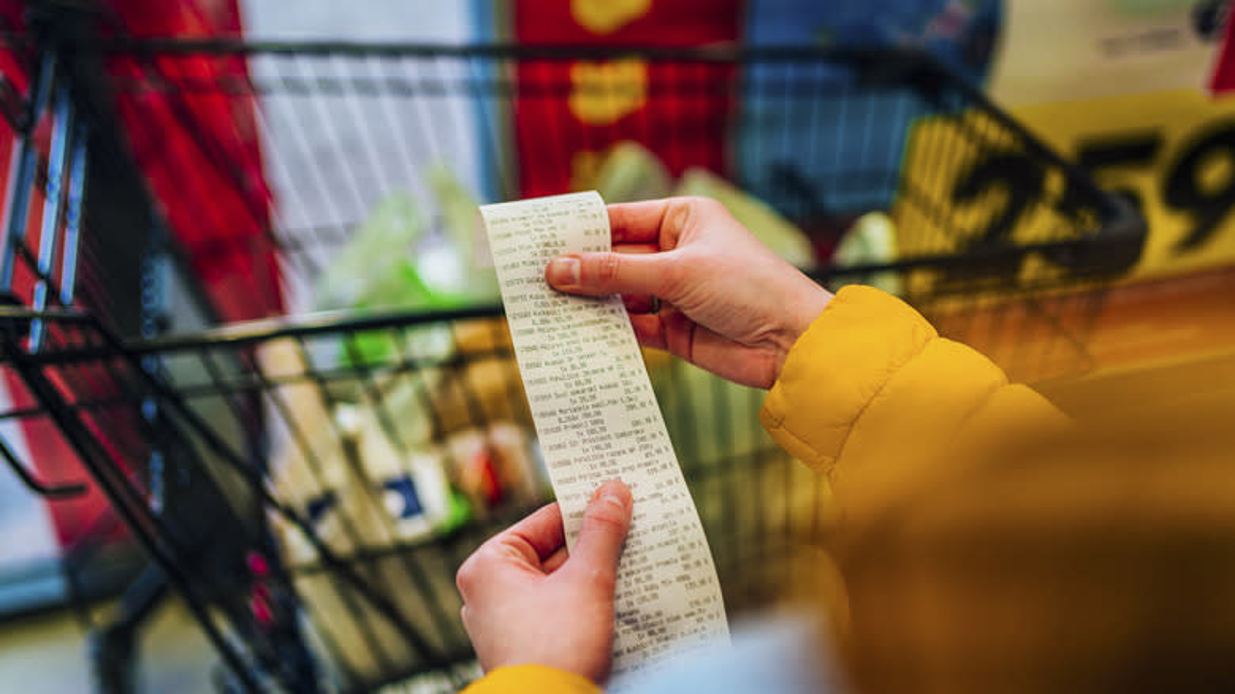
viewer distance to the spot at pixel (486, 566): 17.1 inches
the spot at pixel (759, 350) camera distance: 22.0 inches
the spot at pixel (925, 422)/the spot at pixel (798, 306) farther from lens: The spot at pixel (798, 306)
